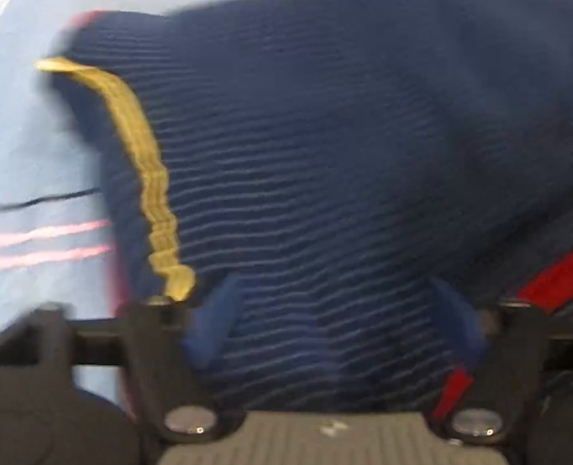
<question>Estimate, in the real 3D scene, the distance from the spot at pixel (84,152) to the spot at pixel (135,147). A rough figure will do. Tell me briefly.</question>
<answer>Just about 66 millimetres.</answer>
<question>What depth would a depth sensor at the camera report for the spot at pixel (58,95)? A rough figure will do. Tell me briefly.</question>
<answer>That's 217 millimetres.</answer>
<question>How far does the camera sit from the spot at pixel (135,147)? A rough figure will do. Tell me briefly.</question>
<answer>188 millimetres, roughly.</answer>
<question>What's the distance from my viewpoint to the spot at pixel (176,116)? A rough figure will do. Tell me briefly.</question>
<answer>Looks like 201 millimetres.</answer>
